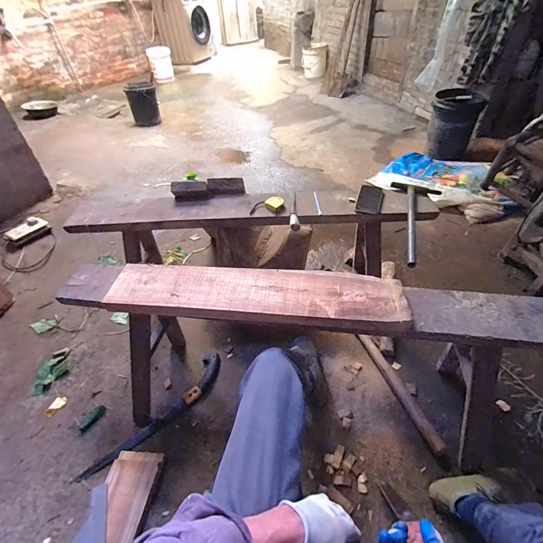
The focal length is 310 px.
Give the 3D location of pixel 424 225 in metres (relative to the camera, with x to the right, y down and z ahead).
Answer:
(0.854, -0.258, 1.748)

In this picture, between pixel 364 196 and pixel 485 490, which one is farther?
pixel 364 196

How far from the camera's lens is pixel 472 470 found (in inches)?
32.73

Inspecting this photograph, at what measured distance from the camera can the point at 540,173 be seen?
1.721 metres

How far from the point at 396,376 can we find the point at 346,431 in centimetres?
26.3

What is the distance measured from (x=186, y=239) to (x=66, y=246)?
23.77 inches

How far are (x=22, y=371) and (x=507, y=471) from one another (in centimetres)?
158.8

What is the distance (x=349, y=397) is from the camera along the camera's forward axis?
1.033 metres

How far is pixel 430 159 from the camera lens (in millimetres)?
2230

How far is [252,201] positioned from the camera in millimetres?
1079

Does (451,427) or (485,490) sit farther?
(451,427)

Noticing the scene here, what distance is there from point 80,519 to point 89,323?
2.294 ft

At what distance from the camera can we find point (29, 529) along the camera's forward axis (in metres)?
0.827

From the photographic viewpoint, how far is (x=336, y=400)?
1.032 meters

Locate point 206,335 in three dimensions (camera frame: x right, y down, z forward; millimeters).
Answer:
(-259, 257, 1252)

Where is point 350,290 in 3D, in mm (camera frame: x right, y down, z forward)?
(179, 44, 708)

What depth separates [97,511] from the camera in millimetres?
805

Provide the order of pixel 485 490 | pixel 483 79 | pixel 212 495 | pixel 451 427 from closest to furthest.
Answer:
pixel 212 495 < pixel 485 490 < pixel 451 427 < pixel 483 79

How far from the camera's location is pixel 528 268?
1.339 meters

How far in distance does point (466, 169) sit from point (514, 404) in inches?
60.96

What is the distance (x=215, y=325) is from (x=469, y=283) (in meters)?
1.075

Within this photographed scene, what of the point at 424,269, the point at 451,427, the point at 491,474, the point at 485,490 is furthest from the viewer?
the point at 424,269

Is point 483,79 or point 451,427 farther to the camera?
point 483,79
